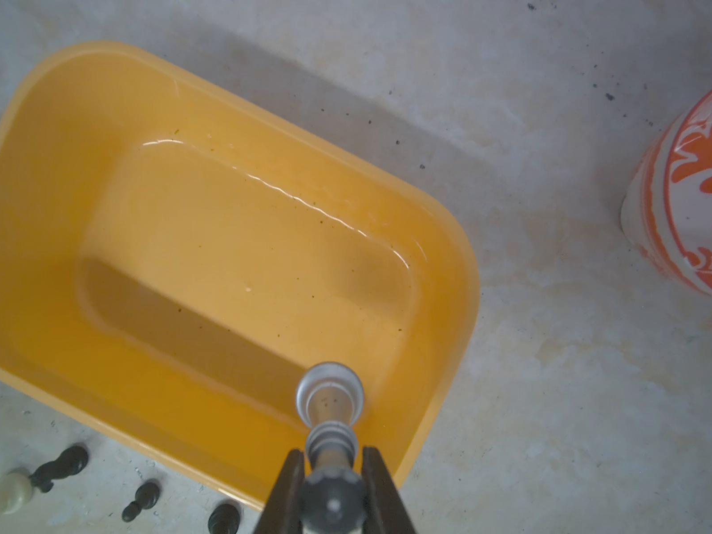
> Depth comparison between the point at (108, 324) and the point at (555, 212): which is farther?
The point at (555, 212)
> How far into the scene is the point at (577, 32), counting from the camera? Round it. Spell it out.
Twenty-three centimetres
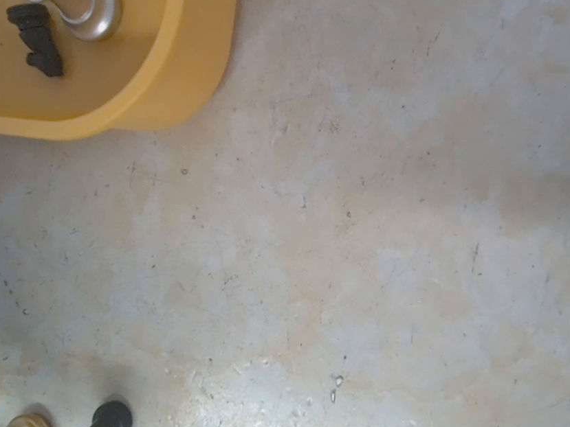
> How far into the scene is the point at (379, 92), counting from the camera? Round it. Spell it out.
Nineteen centimetres
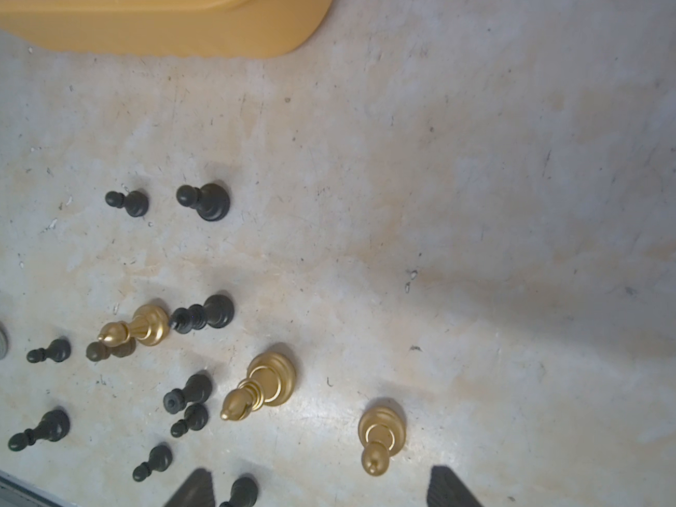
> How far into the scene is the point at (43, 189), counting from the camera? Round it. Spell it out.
Twenty-four centimetres
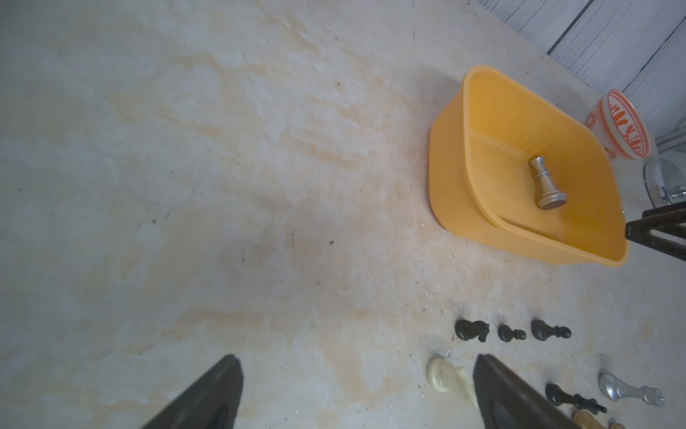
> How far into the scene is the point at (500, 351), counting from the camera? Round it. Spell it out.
Twenty-four centimetres
